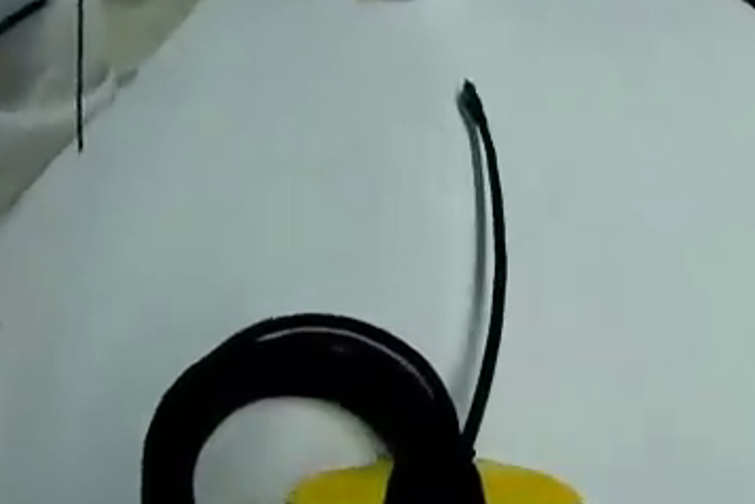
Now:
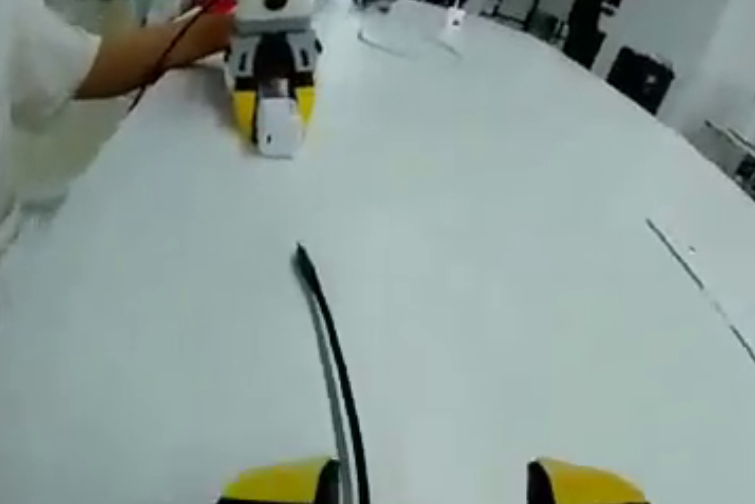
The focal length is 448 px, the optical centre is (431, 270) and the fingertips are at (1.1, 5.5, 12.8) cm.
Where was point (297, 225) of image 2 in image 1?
[422, 59]
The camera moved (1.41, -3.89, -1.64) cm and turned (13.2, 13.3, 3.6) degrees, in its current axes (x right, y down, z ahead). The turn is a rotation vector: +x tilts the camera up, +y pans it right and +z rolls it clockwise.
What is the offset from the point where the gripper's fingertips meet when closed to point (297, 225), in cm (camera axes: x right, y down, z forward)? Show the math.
Same point in image 1: (422, 59)
Lens distortion: too large to triangulate
Depth by eye ≈ 29.0 cm
Right of the camera ≈ -9.1 cm
Down from the camera ≈ -3.0 cm
From the fingertips = (right, down, depth) − fingertips = (-9.1, -3.0, 29.0) − (1.1, 5.5, 12.8) = (-10.2, -8.5, 16.2) cm
Between the fingers? no
